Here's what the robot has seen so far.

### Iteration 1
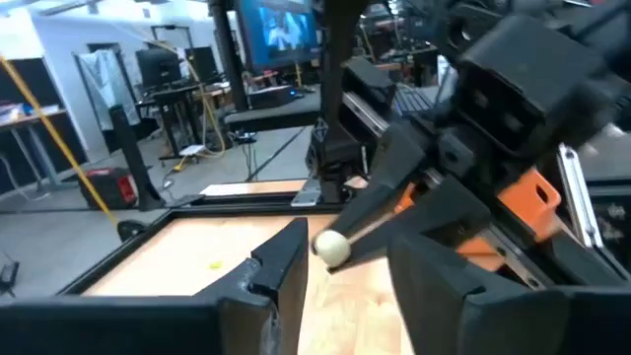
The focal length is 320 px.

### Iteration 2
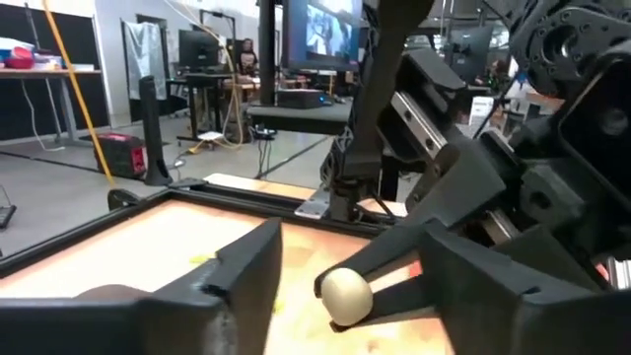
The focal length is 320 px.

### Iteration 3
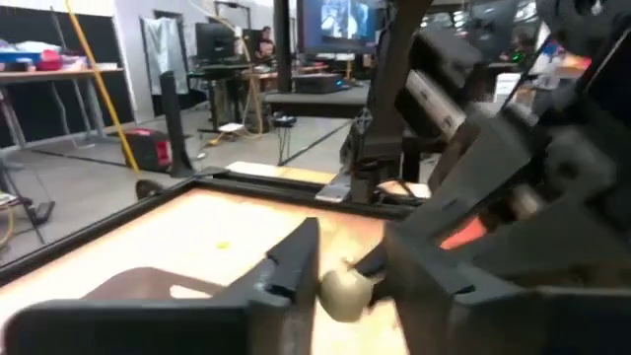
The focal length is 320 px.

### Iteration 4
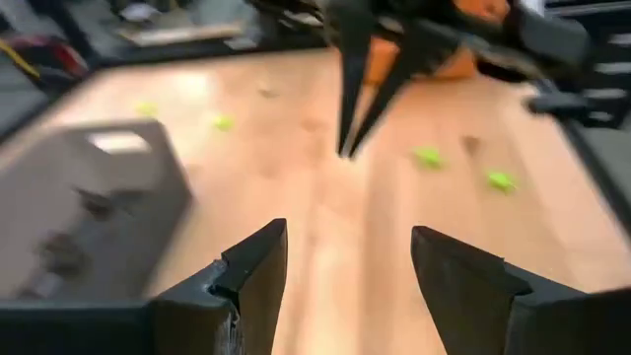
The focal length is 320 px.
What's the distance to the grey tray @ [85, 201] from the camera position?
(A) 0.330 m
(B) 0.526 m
A
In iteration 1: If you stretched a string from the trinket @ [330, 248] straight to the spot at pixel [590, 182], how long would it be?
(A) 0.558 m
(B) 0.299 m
A
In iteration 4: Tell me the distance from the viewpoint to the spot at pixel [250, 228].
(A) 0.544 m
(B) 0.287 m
B
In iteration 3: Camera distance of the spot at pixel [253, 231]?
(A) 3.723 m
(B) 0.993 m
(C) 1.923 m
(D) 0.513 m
D
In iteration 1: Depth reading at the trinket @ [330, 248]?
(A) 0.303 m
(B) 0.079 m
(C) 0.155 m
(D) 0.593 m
C
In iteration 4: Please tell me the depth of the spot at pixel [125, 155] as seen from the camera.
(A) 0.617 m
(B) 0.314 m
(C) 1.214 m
B
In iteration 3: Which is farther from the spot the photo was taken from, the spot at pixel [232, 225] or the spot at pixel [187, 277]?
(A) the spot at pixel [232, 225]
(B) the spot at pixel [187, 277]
A
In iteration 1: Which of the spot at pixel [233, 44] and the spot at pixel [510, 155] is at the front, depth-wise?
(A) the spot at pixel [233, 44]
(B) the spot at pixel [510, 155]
B
